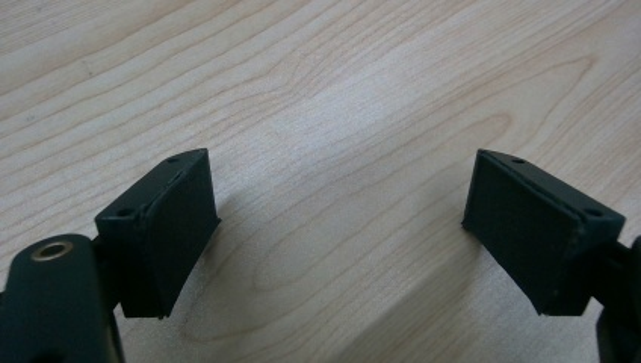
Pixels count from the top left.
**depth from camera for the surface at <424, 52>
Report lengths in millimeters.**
130 mm

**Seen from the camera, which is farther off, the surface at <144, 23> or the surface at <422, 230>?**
the surface at <144, 23>

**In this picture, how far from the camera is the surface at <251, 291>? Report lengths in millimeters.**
93 mm

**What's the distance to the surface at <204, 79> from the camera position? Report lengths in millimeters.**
123 mm

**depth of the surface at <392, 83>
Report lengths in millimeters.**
123 mm

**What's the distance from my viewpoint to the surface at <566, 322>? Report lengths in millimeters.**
90 mm

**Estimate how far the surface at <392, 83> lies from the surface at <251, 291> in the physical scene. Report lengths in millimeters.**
88 mm

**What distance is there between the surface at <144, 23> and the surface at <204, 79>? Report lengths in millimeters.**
42 mm

